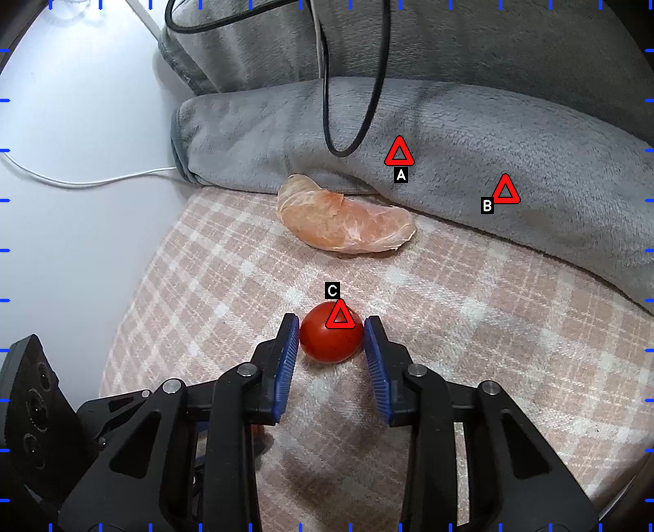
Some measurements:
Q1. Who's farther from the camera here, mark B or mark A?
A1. Mark A

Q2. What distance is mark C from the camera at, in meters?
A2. 0.117 m

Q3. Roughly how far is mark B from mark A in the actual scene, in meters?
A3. 0.062 m

